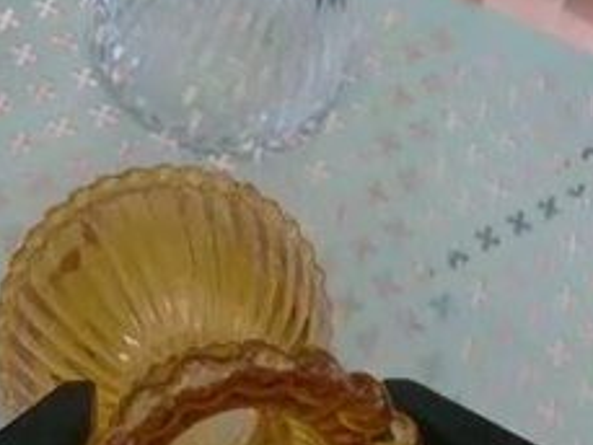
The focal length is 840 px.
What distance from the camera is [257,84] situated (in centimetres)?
22.7

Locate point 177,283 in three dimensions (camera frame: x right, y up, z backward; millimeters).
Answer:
(-19, -10, -133)

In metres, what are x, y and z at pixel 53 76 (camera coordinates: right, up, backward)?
(-0.062, 0.037, -0.210)

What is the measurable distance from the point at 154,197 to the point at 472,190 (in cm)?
12.4

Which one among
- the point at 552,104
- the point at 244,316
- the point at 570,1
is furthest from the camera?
the point at 570,1

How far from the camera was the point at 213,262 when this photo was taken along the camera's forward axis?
136 millimetres

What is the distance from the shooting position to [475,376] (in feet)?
0.70

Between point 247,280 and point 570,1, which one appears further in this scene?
point 570,1

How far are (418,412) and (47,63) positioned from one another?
0.15m

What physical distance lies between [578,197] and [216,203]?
0.474 feet

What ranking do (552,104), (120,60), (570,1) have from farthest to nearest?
(570,1) → (552,104) → (120,60)

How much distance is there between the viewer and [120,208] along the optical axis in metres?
0.14

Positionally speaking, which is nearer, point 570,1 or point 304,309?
point 304,309

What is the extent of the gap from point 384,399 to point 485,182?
162mm

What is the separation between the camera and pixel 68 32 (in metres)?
0.22

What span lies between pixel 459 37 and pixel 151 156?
0.363 feet

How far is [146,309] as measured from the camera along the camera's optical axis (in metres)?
0.13

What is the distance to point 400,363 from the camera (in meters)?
0.21

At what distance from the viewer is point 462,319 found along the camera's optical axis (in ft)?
0.73

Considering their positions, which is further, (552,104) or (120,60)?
(552,104)

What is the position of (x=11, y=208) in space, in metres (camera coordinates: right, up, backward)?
(-0.066, 0.003, -0.189)

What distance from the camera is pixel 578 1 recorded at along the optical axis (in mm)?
536

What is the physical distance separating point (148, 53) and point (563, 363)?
0.13 meters
